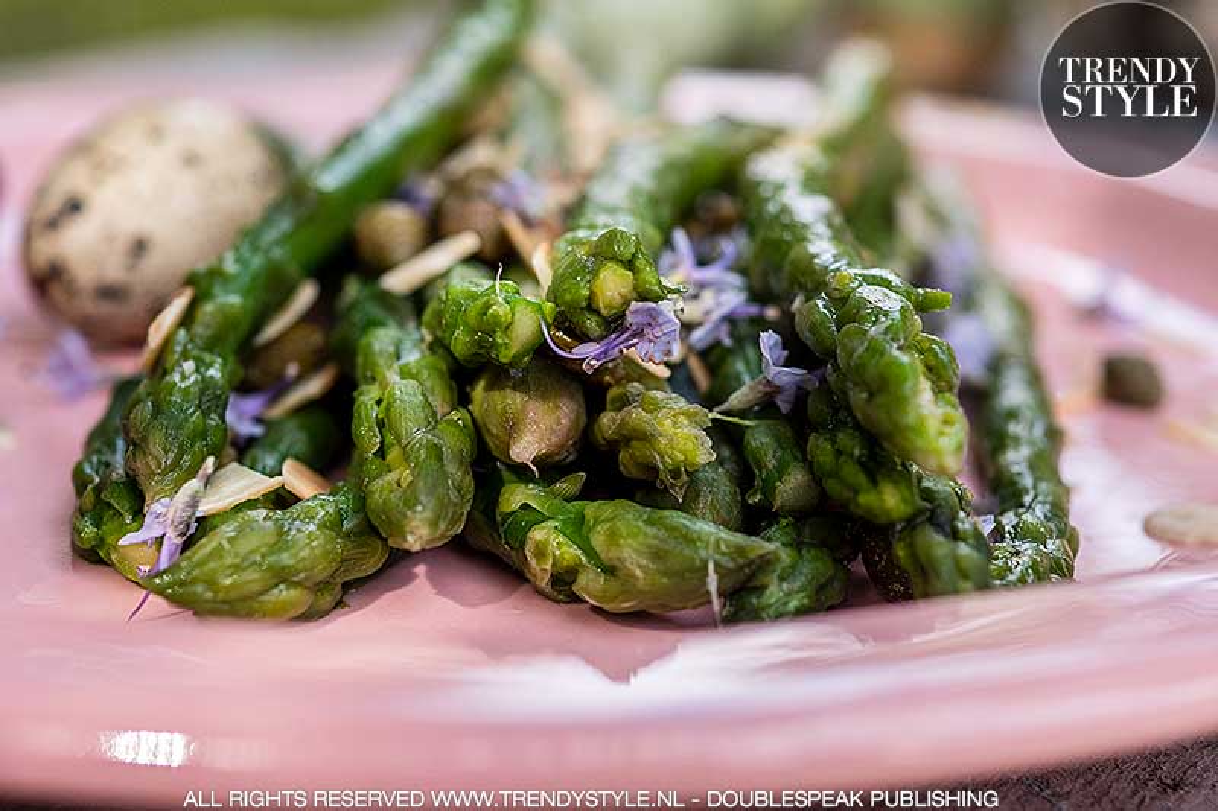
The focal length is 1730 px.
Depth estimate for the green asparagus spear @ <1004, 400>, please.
Approximately 20.6 cm
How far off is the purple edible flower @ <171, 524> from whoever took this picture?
Approximately 16.9 cm
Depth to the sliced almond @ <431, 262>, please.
Approximately 20.2 cm
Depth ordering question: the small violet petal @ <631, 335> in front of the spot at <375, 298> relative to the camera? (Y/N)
Y
